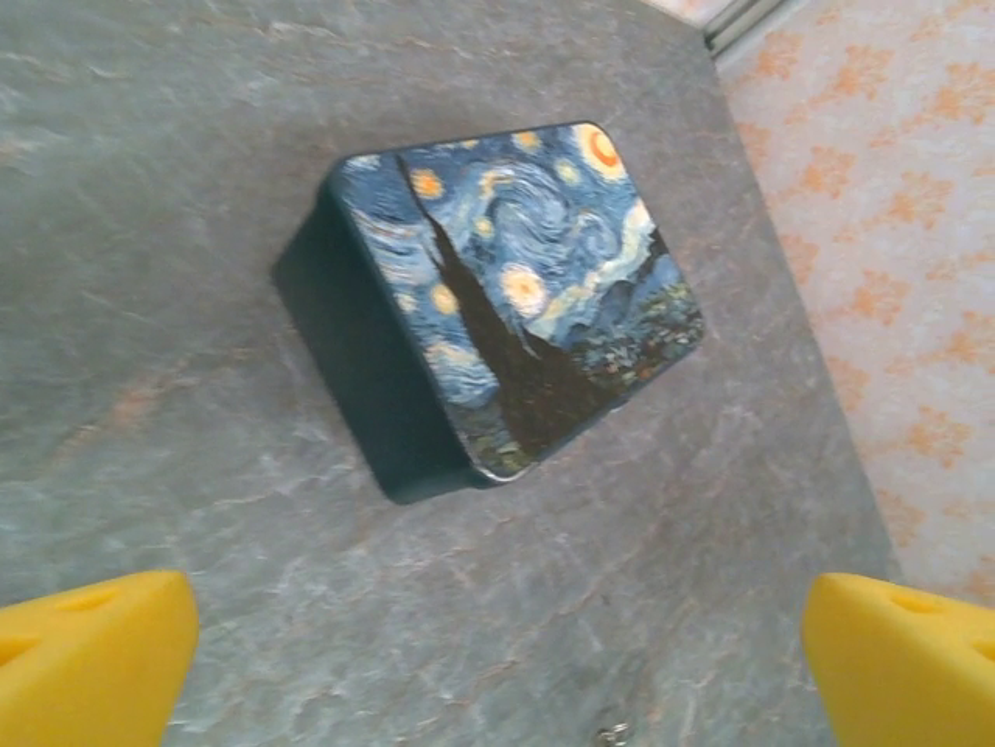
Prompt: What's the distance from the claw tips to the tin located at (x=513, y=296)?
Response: 16 cm

